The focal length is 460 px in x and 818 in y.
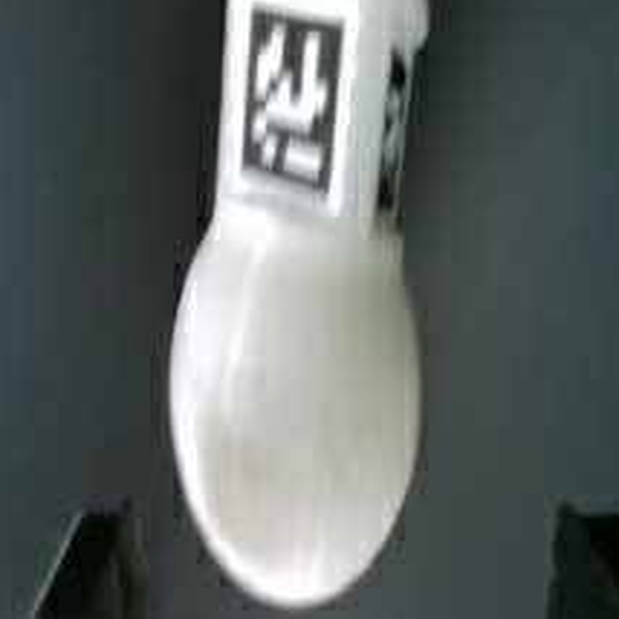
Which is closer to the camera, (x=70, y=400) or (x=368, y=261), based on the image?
(x=368, y=261)

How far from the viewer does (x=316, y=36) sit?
8.9cm

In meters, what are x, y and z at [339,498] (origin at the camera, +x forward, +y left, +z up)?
(0.091, -0.006, -0.021)

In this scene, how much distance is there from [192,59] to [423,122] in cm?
6.8

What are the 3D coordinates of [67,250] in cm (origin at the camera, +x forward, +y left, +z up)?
(13.9, 7.2, 1.0)

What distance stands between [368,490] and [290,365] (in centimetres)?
2.3

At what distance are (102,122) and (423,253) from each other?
9.8 centimetres

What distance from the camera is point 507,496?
16.4cm

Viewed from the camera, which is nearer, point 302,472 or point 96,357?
point 302,472

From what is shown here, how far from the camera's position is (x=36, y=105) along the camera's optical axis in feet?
0.426

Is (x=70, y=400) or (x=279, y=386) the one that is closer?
(x=279, y=386)

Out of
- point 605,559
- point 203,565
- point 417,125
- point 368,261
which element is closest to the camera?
point 605,559

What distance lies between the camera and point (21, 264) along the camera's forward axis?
13.9 cm

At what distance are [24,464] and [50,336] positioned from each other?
0.092 ft

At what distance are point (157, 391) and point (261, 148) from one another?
0.249 feet

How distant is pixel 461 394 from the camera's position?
15.5 cm

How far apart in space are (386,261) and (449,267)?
56mm

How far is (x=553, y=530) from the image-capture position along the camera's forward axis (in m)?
0.168

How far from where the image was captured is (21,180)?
134 mm

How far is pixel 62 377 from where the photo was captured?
0.480 feet

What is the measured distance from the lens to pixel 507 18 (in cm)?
13.2

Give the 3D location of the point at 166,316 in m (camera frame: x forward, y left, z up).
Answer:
(0.144, 0.045, -0.001)

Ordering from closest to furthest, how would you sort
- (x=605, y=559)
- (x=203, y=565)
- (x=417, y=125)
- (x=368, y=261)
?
1. (x=605, y=559)
2. (x=368, y=261)
3. (x=417, y=125)
4. (x=203, y=565)
